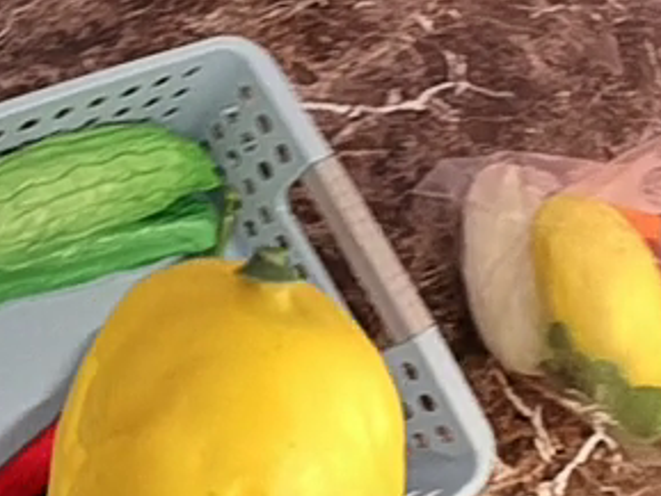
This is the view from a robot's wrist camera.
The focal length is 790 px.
[INFO] the spot at [627, 348] depth from viewpoint: 30.6 cm
[INFO] measured depth of the spot at [586, 270]: 32.2 cm
[INFO] more distant: the spot at [177, 120] or the spot at [387, 483]: the spot at [177, 120]
[INFO] more distant: the spot at [129, 126] or the spot at [234, 152]: the spot at [234, 152]
[INFO] measured distance the spot at [234, 152] to the spot at [129, 126]: 6.0 cm
